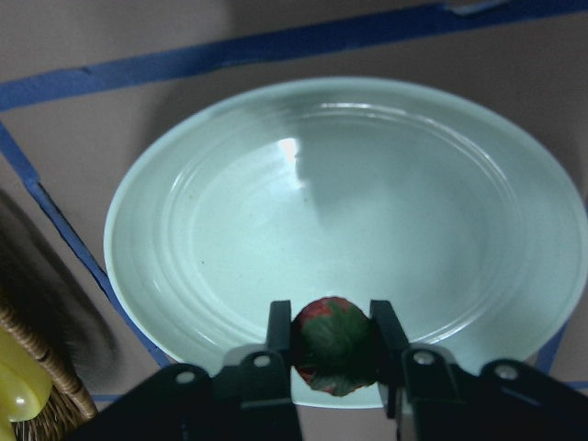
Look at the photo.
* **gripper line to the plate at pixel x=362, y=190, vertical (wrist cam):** Up: 4.7 centimeters
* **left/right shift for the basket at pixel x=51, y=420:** Left: 18.9 centimeters
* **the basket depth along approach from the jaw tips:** 11.3 centimeters
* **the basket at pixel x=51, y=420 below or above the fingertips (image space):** Below
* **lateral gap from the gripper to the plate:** Right: 1.2 centimeters
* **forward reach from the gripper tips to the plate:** 2.2 centimeters
